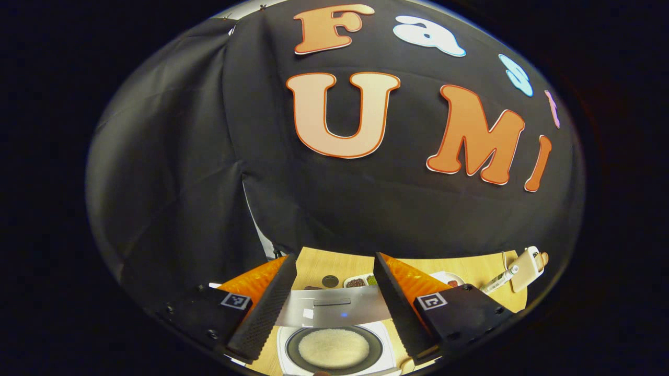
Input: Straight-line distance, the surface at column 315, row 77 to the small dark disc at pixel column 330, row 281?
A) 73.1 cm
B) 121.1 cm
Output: A) 73.1 cm
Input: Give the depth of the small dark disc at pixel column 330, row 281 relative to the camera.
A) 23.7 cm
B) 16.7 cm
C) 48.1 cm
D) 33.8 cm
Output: C) 48.1 cm
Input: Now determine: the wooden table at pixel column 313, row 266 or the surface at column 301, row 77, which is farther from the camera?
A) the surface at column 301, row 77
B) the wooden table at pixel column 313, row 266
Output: B) the wooden table at pixel column 313, row 266
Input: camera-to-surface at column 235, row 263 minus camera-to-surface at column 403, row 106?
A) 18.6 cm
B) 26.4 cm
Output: B) 26.4 cm
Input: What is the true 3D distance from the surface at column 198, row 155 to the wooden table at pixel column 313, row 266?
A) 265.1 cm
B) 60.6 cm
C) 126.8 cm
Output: B) 60.6 cm
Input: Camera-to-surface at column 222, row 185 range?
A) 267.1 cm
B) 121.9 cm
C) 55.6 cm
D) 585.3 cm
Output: C) 55.6 cm
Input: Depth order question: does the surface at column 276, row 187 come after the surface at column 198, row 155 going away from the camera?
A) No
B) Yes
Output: B) Yes
